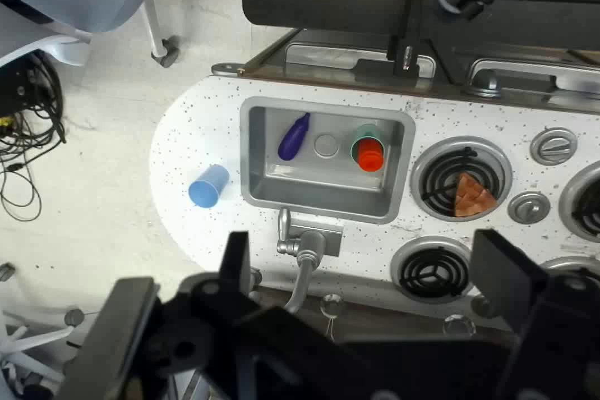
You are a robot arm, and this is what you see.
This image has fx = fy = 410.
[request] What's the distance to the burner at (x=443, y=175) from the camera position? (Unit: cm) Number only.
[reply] 59
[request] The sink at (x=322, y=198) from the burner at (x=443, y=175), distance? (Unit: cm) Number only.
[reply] 20
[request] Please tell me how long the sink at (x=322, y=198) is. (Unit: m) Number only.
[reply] 0.25
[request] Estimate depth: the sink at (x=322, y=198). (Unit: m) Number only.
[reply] 0.69
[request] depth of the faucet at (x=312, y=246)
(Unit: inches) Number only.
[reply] 27
